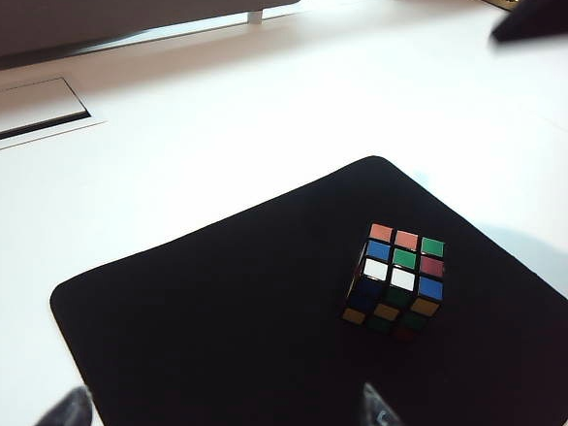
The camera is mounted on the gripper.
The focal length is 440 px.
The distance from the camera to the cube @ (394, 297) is 306 millimeters.
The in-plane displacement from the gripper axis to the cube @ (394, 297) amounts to 97 millimeters right and 111 millimeters down.
